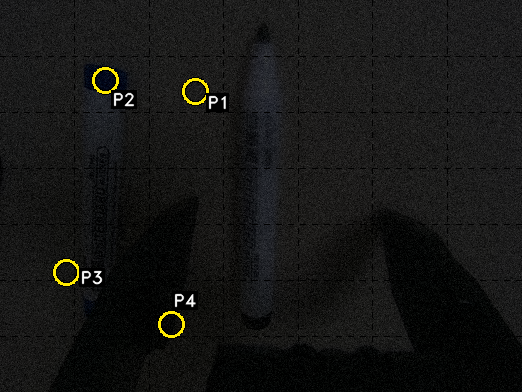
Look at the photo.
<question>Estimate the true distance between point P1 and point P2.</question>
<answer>Around 0.03 meters, point to point.</answer>
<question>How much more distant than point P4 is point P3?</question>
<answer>0.06 meters, approximately.</answer>
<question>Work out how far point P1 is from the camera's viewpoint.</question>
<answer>Close to 0.12 meters.</answer>
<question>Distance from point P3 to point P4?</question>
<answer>That's roughly 0.09 meters.</answer>
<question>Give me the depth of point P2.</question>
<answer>Around 0.11 meters.</answer>
